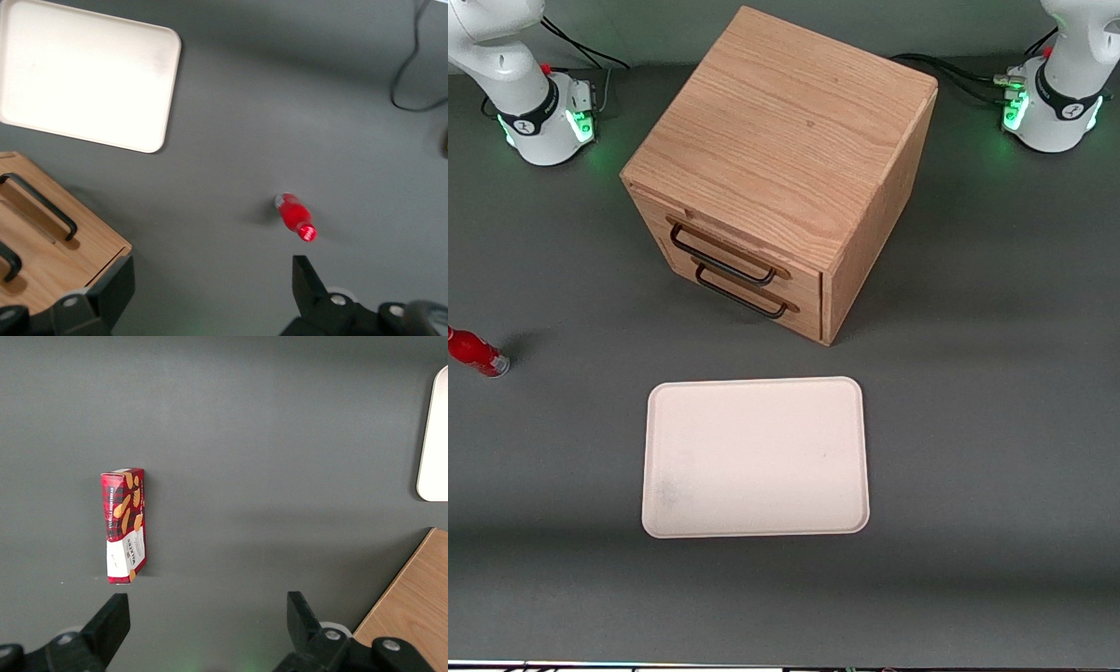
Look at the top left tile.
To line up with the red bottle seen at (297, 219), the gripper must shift right.
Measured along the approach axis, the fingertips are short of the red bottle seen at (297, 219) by 31 cm.
